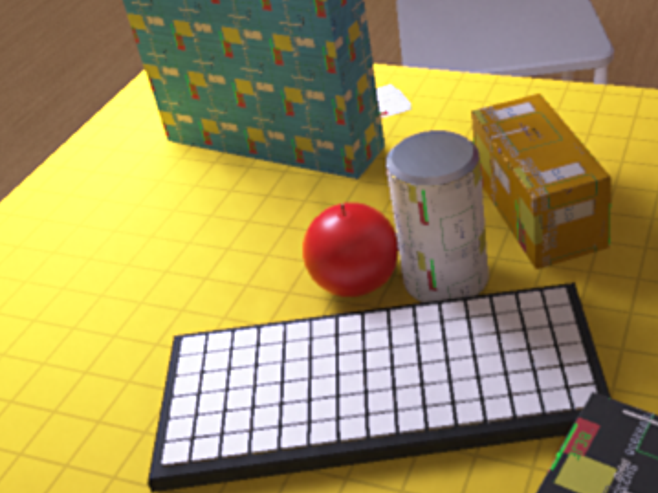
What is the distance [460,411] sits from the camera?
0.615 metres

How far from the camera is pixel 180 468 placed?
626 mm

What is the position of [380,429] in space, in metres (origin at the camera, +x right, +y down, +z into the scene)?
(0.034, 0.117, 0.616)

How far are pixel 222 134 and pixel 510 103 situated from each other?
11.11 inches

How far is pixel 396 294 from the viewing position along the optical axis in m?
0.735

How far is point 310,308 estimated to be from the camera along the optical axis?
0.738 meters

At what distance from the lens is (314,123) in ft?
2.753

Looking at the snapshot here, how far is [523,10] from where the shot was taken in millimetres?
2060

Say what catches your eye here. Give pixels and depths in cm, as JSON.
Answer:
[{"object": "keyboard", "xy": [374, 385], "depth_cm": 64.5}]

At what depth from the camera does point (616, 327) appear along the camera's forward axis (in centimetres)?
66.9

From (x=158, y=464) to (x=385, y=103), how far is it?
1.499ft

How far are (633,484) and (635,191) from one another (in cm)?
38.4

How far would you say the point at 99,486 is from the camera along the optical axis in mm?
644

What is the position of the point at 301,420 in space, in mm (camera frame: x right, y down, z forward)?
(-17, 113, 633)
